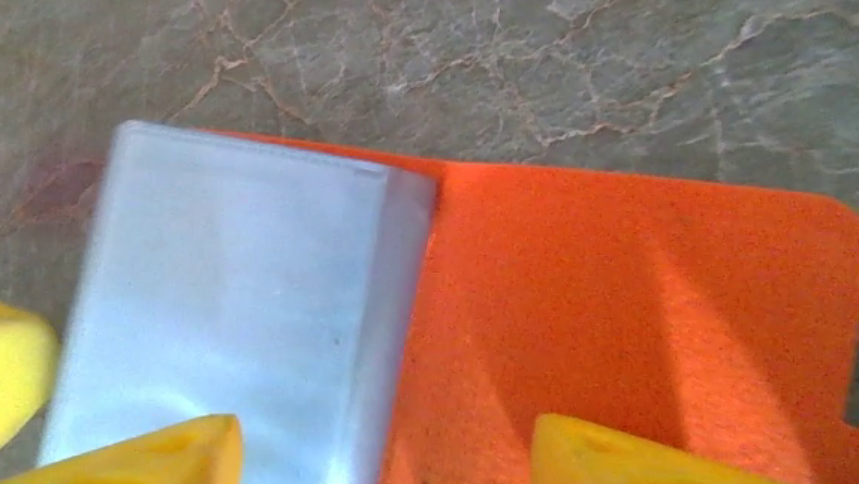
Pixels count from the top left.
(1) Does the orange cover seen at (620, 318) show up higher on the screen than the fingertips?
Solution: yes
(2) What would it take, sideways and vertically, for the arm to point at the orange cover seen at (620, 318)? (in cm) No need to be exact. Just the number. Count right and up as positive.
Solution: [4, 2]
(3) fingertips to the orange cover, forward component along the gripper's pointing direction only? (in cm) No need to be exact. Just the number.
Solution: 1
